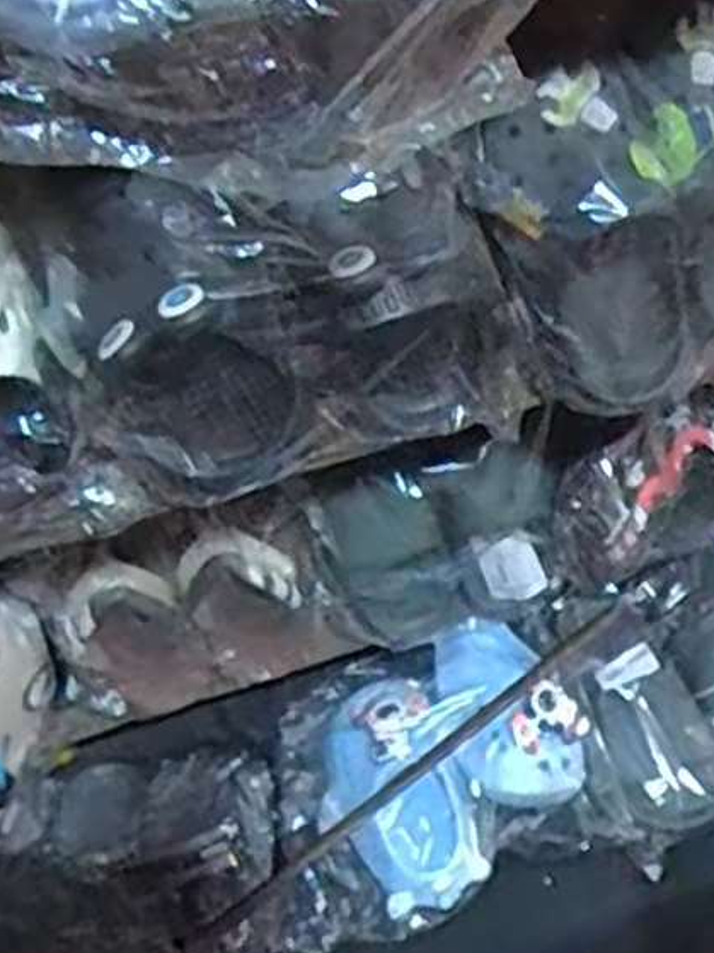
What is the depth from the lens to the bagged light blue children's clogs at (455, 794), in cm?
73.0
